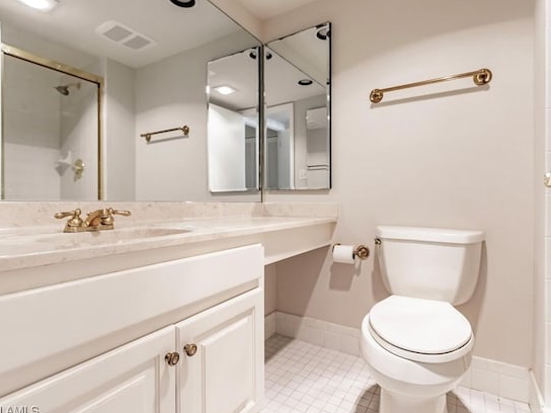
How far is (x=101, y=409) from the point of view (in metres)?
0.64

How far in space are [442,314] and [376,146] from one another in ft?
2.96

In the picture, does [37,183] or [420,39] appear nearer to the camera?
[37,183]

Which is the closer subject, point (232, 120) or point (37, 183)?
point (37, 183)

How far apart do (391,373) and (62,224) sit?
1.20 meters

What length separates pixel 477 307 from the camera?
134 centimetres

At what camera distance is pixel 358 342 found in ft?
5.41

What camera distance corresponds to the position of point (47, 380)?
56 cm

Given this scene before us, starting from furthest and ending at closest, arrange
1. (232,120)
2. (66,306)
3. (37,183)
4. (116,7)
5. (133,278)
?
(232,120) → (116,7) → (37,183) → (133,278) → (66,306)

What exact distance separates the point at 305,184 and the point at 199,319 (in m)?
1.16

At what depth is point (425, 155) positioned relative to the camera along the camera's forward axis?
144 cm

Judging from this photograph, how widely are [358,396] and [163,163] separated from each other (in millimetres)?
1413

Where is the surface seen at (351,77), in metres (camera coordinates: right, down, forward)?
(0.45, -0.74, 1.67)

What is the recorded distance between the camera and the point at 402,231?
1339 millimetres

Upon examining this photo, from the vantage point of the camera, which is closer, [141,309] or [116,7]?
[141,309]

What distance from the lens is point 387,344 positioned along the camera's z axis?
0.92 m

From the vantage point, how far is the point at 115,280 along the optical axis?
65 centimetres

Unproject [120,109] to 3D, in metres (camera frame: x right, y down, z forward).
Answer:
(-0.66, -0.41, 1.29)

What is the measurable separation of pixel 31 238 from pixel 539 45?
1.89 metres

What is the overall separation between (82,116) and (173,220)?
1.82ft

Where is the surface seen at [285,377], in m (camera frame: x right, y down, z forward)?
(0.05, 0.87, 1.50)

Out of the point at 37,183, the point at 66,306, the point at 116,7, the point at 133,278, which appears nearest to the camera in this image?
the point at 66,306

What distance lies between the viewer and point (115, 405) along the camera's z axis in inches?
26.0
